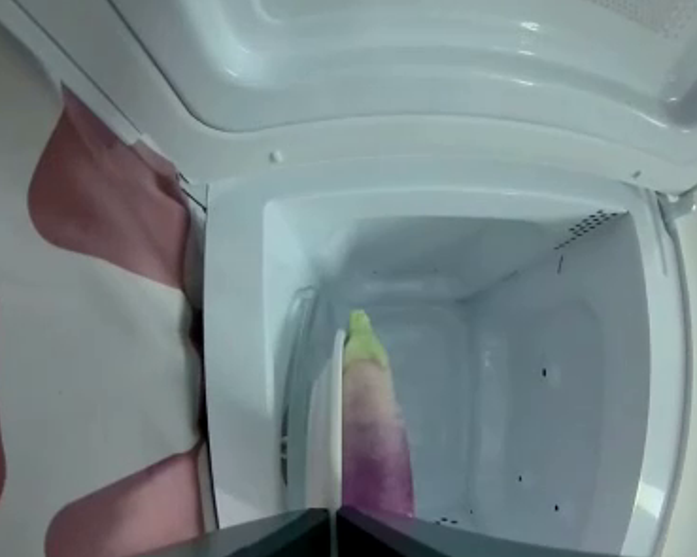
What's the camera depth reading for the point at (520, 195)? ~12.5 centimetres.
what depth is the point at (261, 354) at ~10.6 centimetres.
Checking: how far is the point at (442, 212) from my camera right now? ~14.3 centimetres.
Depth to the point at (425, 240), please. ~23.6 centimetres.
What's the camera depth reading for the point at (546, 214)? ~13.7 centimetres.
